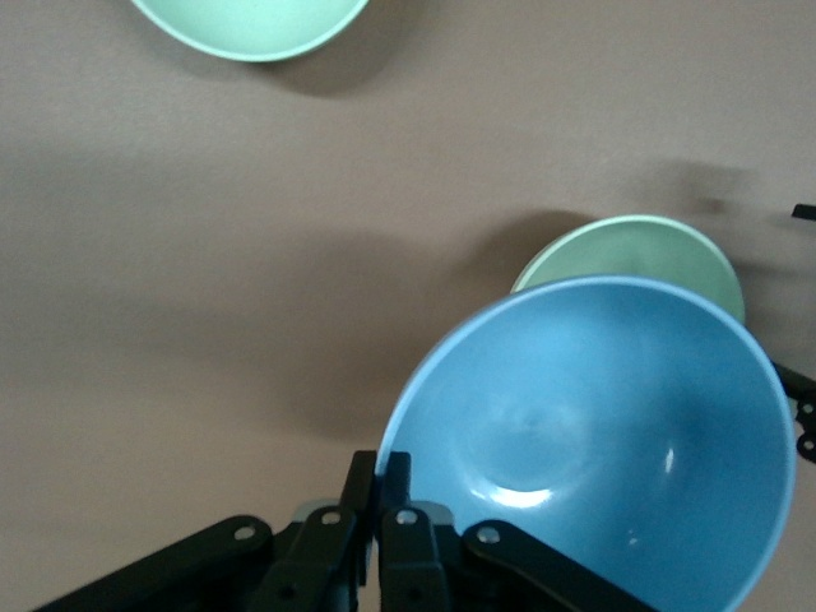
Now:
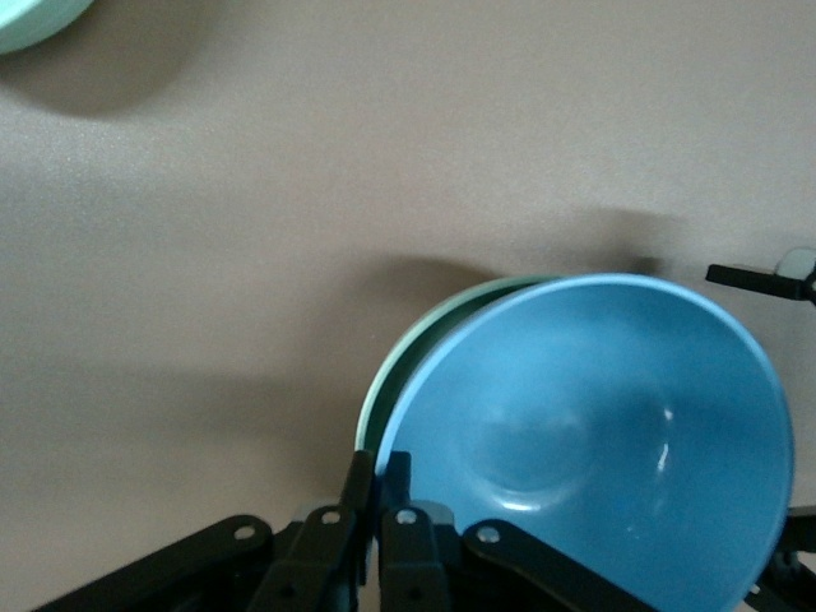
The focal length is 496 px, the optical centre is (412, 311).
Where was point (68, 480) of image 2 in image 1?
[281, 353]
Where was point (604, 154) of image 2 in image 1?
[688, 132]
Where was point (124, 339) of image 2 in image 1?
[328, 255]
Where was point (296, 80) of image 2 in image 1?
[464, 72]
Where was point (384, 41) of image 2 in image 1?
[529, 44]
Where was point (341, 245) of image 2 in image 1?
[485, 194]
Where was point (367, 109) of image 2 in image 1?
[513, 94]
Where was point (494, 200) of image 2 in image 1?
[600, 165]
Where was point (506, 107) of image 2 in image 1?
[615, 94]
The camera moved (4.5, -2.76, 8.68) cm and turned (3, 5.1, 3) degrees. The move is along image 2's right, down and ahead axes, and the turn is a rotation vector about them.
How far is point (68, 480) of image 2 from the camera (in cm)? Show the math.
In image 1: (281, 353)
Lens distortion: small
With the camera's turn undone = (281, 353) rotated by (-3, -5.1, -3) degrees = (235, 389)
Disparity in x = 235 - 68 = 167 px
Pixels from centre = 235 - 412 = -177 px
Depth = (focal length * move right - pixels from centre * move ahead) / disparity = (496 * 4.5 - (-177) * 8.68) / 167 = (2232 - (-1536.36)) / 167 = 3768.36 / 167 = 22.6 cm
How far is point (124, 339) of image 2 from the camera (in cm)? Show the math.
In image 1: (328, 255)
Lens distortion: small
With the camera's turn undone = (328, 255) rotated by (-3, -5.1, -3) degrees = (280, 286)
Disparity in x = 280 - 124 = 156 px
Pixels from centre = 280 - 412 = -132 px
Depth = (focal length * move right - pixels from centre * move ahead) / disparity = (496 * 4.5 - (-132) * 8.68) / 156 = (2232 - (-1145.76)) / 156 = 3377.76 / 156 = 21.7 cm
